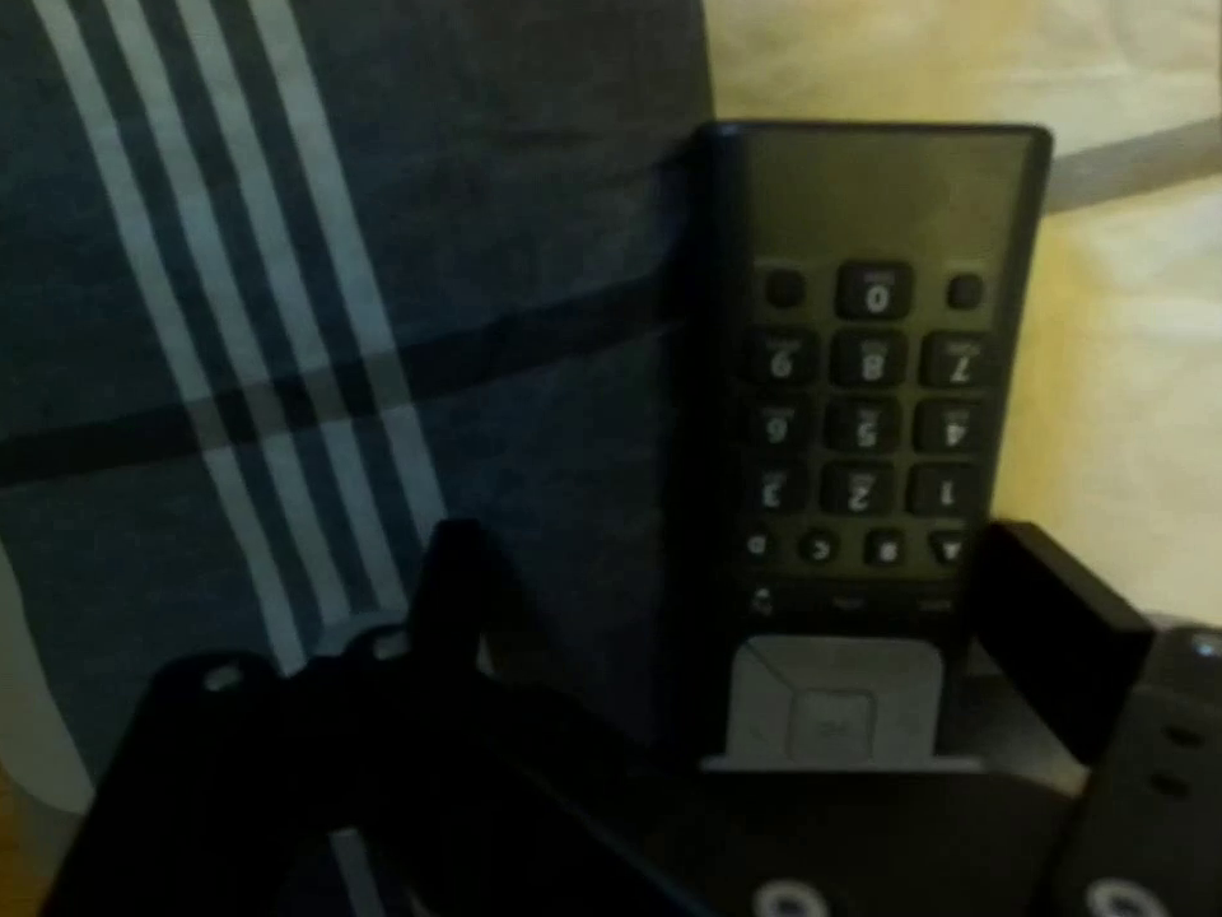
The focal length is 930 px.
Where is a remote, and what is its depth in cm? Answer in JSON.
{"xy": [867, 218], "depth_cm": 13.4}
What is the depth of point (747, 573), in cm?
14.6
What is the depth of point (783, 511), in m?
0.142
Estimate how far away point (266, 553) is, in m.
0.162
